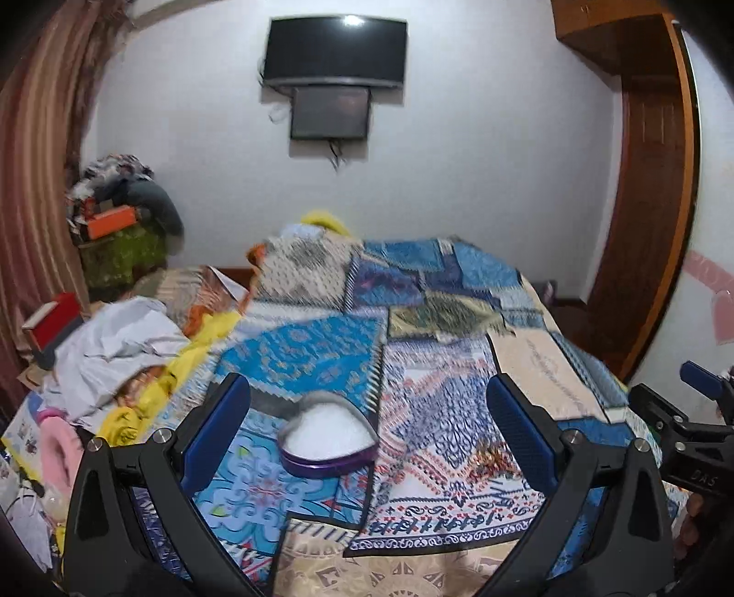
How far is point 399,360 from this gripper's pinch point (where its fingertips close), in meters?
0.277

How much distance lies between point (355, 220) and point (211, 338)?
3.845 feet

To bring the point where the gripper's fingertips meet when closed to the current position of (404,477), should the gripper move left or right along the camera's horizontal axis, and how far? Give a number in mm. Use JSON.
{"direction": "right", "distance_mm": 32}

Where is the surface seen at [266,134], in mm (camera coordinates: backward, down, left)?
(-1254, -857, 539)

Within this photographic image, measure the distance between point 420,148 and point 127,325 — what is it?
1.524 metres

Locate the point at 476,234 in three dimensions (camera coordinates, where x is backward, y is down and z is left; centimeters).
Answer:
(-160.8, -37.6, -66.2)

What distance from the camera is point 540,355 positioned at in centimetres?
40.6

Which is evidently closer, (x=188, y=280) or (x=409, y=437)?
(x=409, y=437)

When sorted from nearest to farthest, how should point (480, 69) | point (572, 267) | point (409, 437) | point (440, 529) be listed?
point (440, 529), point (409, 437), point (480, 69), point (572, 267)

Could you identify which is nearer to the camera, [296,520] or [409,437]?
[296,520]

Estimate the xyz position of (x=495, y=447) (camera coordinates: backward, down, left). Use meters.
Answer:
(-0.228, 0.149, -0.125)

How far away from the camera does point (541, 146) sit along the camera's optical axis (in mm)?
1341

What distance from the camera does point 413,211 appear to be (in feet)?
4.984

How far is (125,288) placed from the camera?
108.3cm

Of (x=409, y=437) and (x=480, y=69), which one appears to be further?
(x=480, y=69)

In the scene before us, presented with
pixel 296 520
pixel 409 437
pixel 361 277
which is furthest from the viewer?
pixel 361 277

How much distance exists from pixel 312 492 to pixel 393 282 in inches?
23.53

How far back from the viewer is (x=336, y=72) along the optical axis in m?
1.072

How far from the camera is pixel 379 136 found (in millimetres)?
1312

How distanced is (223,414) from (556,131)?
206.9 centimetres

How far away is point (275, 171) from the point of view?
4.440 feet

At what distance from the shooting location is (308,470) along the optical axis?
224 mm

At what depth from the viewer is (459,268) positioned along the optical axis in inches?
32.24

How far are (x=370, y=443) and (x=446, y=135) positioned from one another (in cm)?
153.9

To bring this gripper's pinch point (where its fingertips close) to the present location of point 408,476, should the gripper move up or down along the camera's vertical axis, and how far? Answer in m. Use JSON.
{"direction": "down", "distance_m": 0.121}

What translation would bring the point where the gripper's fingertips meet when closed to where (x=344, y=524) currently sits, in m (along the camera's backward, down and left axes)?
(-0.052, 0.160, 0.020)

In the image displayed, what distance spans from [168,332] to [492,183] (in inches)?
67.23
